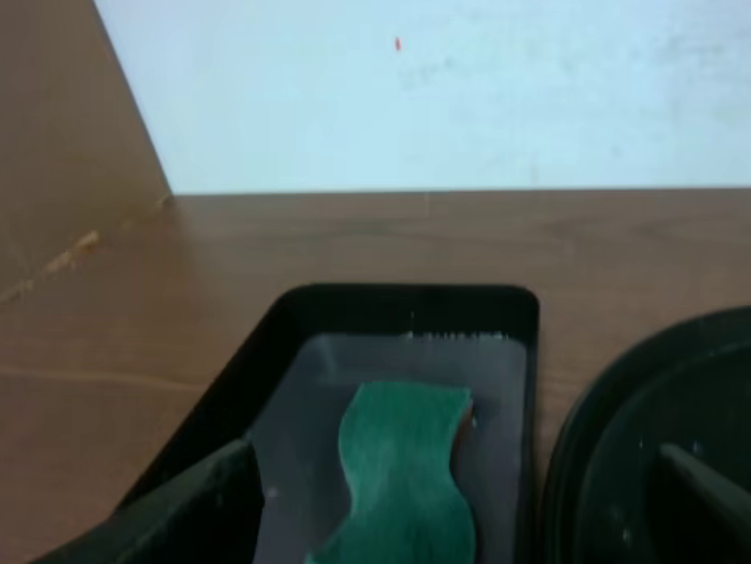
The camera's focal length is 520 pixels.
[request] From the jaws, how far left or right is the small rectangular tray at (344, 334)?
[reply] left 8.3 cm
[request] how much further does the gripper need to advance to be level with the sponge at (405, 534)
[reply] roughly 8.2 cm
[request] Say the move that gets the fingers lined up with the sponge at (405, 534).
[reply] left 2.0 cm, then down 12.1 cm
[request] How far in front of the end effector tip, along its axis, is the small rectangular tray at (344, 334)?
[reply] roughly 27.1 cm
